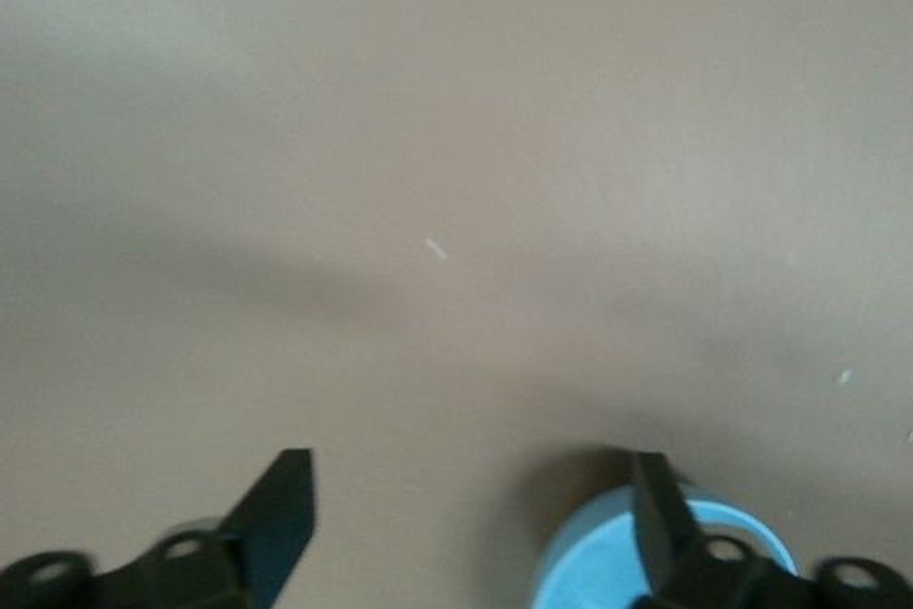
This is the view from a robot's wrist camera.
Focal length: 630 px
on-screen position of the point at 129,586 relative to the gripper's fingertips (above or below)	below
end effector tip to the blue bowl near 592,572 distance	20.0 centimetres
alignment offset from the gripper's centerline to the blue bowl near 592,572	right: 5.2 centimetres and down: 11.6 centimetres
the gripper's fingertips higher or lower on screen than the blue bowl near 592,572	higher
